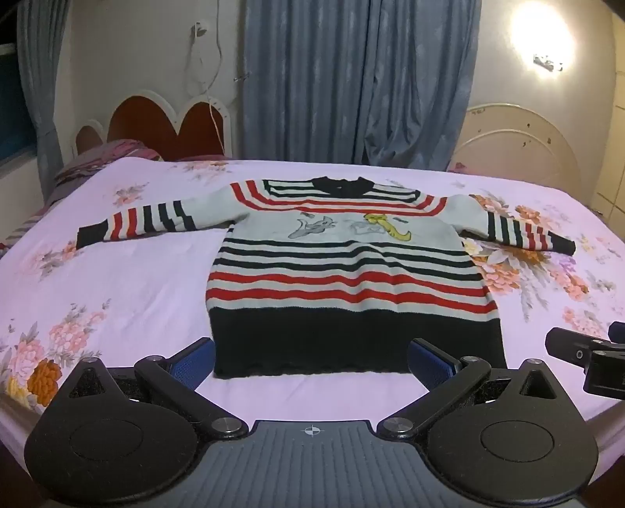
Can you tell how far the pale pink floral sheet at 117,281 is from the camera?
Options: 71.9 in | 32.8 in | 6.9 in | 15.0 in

15.0 in

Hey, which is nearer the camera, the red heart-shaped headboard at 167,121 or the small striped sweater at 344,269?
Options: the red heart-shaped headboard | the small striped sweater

the small striped sweater

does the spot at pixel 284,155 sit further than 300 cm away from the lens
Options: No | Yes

No

